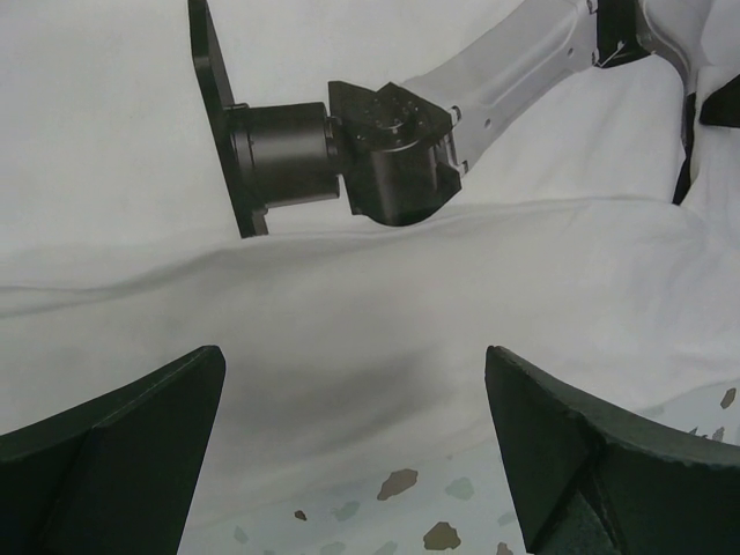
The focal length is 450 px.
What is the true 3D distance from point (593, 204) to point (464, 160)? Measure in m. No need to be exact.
0.07 m
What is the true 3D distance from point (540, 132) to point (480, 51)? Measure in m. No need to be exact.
0.05 m
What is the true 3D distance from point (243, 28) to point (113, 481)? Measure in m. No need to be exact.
0.16 m
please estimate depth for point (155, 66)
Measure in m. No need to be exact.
0.16 m
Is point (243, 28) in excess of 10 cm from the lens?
Yes
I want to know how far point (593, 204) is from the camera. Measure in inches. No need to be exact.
9 in
